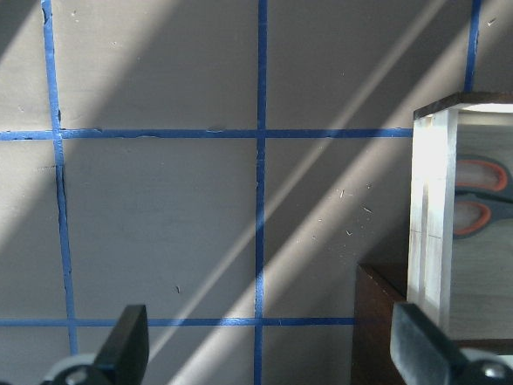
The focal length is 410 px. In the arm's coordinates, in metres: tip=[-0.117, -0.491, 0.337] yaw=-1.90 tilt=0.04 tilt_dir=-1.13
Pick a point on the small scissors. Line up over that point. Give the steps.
Small scissors: at (482, 179)
Where the gripper would land: (248, 191)
Offset right in the image: about 0.210 m
Offset up in the image: about 0.023 m
Image right, in the arm's axes = (cos(yaw), sin(yaw)) = (cos(-1.90), sin(-1.90)) = (-0.323, -0.946)
Image up, in the arm's axes = (-sin(yaw), cos(yaw)) = (0.946, -0.323)
Move = offset right * image right + offset up * image up = 0.210 * (-0.323, -0.946) + 0.023 * (0.946, -0.323) = (-0.046, -0.206) m
New position = tip + move = (-0.117, -0.491) + (-0.046, -0.206) = (-0.163, -0.697) m
Length of the move = sqrt((-0.046)^2 + (-0.206)^2) = 0.211 m
Lined up to begin with (within 0.02 m)? 0.211 >= 0.02, so no
